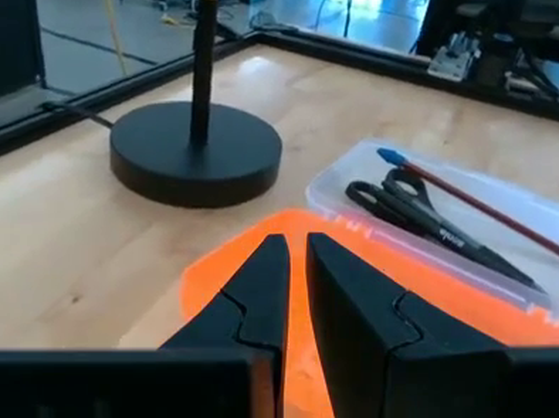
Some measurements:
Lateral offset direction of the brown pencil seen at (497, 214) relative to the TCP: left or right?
right
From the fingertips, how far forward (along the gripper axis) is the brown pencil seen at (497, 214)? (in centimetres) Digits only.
23.2
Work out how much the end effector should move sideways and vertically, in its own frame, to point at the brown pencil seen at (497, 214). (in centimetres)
right 18.5; down 10.3
